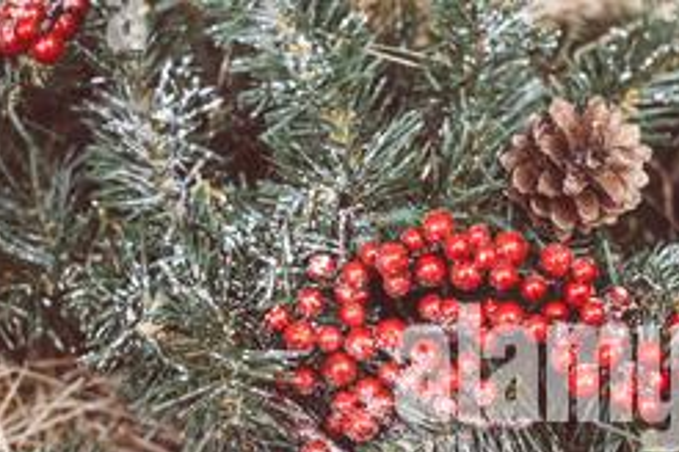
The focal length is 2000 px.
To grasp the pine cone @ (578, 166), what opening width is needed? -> 46 mm
